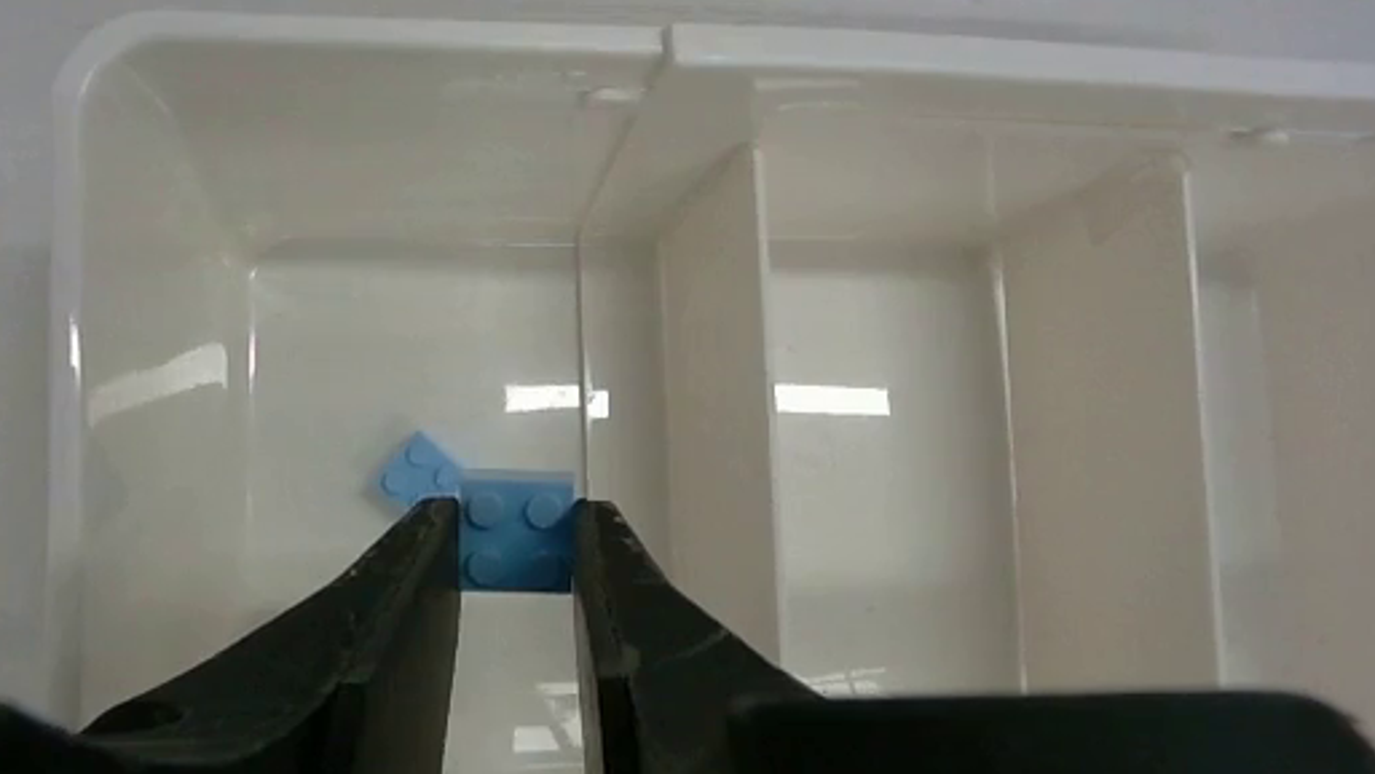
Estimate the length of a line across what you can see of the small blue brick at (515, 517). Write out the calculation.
Real size ≈ 1.7 cm
Endpoints: (515, 472), (515, 590)
Size in pixels = 590 - 472 = 118 px
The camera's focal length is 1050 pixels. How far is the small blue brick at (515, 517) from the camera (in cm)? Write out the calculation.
Depth = focal length * real size / size in pixels = 1050 * 1.7 / 118 = 15.1 cm
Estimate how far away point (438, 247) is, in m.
0.239
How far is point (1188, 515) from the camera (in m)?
0.199
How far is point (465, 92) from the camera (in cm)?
16.8
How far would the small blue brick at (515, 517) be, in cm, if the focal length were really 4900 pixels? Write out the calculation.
Depth = focal length * real size / size in pixels = 4900 * 1.7 / 118 = 70.6 cm
